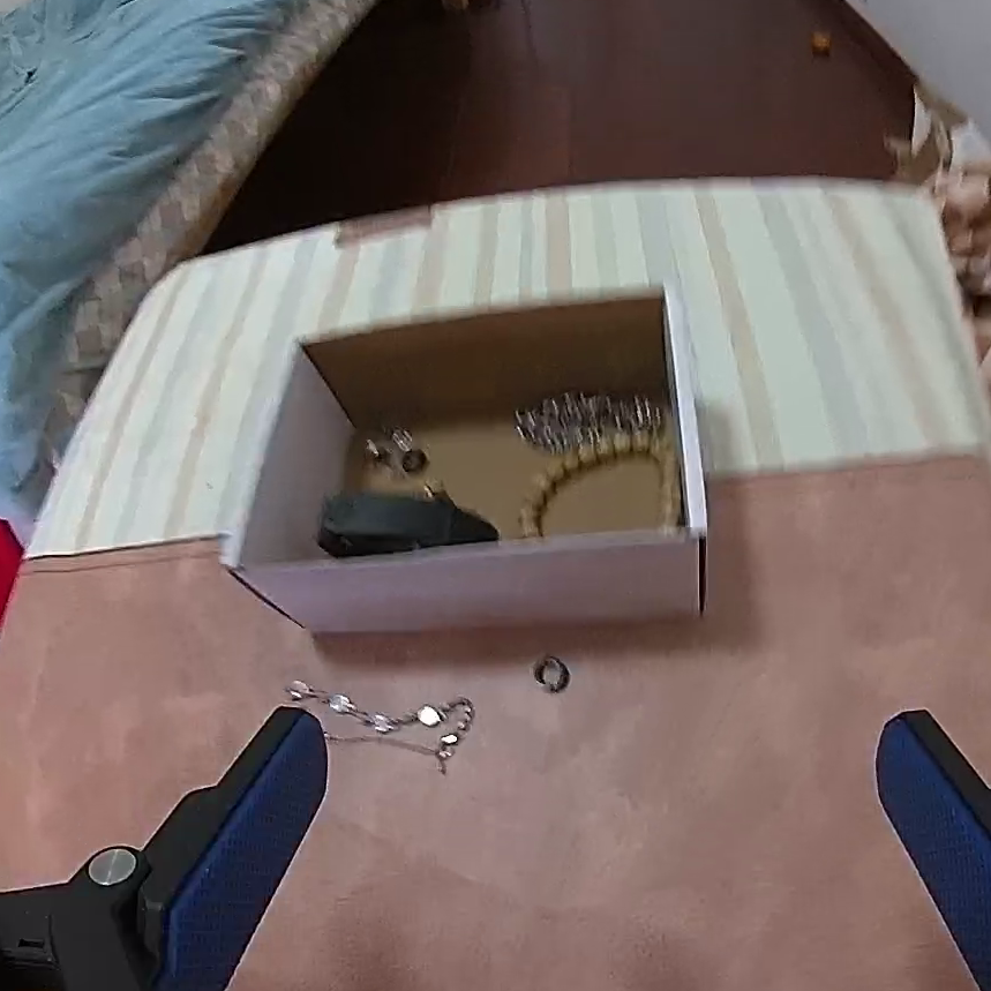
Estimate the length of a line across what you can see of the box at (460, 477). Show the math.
Physical size ~ 13.6 cm
Endpoints: (450, 317), (471, 626)
Size in pixels = sqrt((471 - 450)**2 + (626 - 317)**2) = 310 px
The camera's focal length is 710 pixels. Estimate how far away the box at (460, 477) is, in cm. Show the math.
Distance from the camera = focal length * physical size / size in pixels = 710 * 13.6 / 310 = 31.1 cm
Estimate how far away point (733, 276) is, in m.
0.389
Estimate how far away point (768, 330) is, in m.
0.364
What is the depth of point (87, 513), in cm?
37.1
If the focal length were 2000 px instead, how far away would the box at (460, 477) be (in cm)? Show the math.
Distance from the camera = focal length * physical size / size in pixels = 2000 * 13.6 / 310 = 87.7 cm
